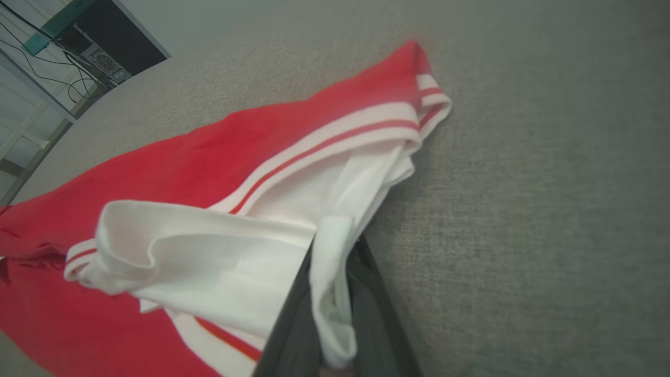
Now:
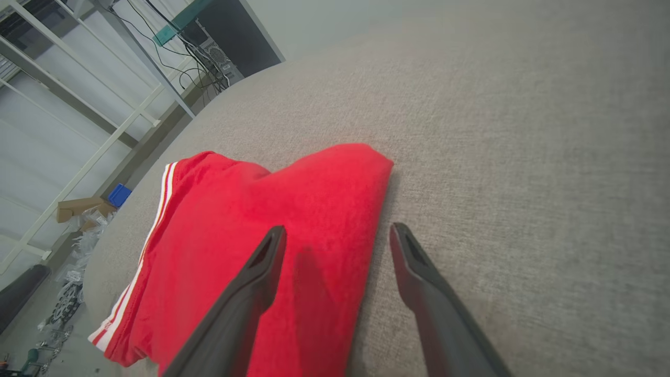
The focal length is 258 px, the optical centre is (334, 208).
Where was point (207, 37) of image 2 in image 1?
[91, 43]
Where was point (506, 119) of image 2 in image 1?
[293, 89]
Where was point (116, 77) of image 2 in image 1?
out of view
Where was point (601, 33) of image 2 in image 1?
[364, 13]
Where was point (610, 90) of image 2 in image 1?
[354, 56]
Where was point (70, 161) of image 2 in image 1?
out of view
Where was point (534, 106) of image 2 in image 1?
[310, 76]
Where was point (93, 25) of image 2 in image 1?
out of view
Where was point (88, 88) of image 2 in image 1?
out of view
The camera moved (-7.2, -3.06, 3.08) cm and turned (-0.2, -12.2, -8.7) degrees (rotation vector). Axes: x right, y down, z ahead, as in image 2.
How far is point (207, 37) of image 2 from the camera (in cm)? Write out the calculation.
Same point in image 1: (91, 43)
Lens distortion: too large to triangulate
Estimated depth ≈ 105.6 cm
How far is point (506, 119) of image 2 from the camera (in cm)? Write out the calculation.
Same point in image 1: (293, 89)
Lens distortion: small
Without the rotation = (293, 89) rotated by (0.2, 12.2, 8.7) degrees = (367, 88)
Shift in x = 367 - 506 = -139 px
Pixels from centre = 367 - 334 = 33 px
Depth = (focal length × move right - pixels from centre × move ahead) / shift = (258 × (-7.2) - 33 × 3.08) / (-139) = (-1857.6 - 101.64) / (-139) = -1959.24 / (-139) = 14.1 cm
